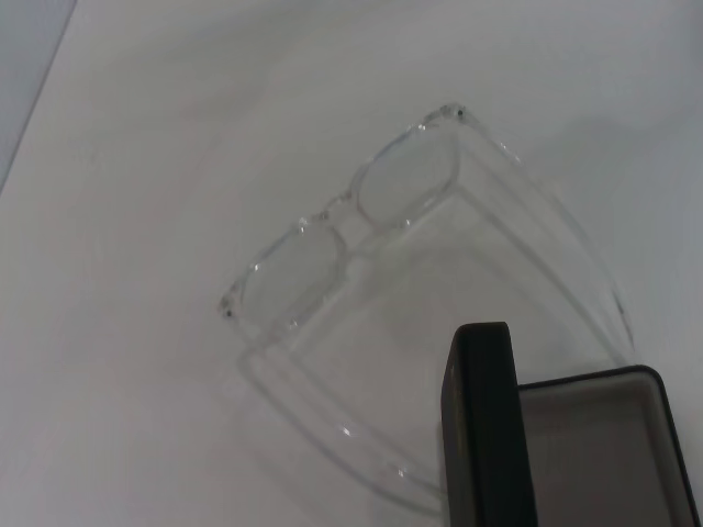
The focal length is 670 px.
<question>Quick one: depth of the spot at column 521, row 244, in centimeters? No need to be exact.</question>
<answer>Depth: 35 centimeters.</answer>
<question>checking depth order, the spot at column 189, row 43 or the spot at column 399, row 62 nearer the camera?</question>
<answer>I'd say the spot at column 399, row 62.</answer>
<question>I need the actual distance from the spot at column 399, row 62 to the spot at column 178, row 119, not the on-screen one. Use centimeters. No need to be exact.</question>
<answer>Close to 16 centimeters.</answer>
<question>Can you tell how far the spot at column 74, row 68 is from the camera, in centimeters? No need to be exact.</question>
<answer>Looks like 55 centimeters.</answer>
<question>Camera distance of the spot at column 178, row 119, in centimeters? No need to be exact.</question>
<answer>Its depth is about 48 centimeters.</answer>
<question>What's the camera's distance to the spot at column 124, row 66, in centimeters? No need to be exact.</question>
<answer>Roughly 53 centimeters.</answer>
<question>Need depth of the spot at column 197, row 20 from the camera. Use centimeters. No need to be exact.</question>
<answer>53 centimeters.</answer>
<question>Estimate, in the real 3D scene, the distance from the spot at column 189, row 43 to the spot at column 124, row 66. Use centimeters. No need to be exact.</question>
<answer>About 6 centimeters, straight-line.</answer>
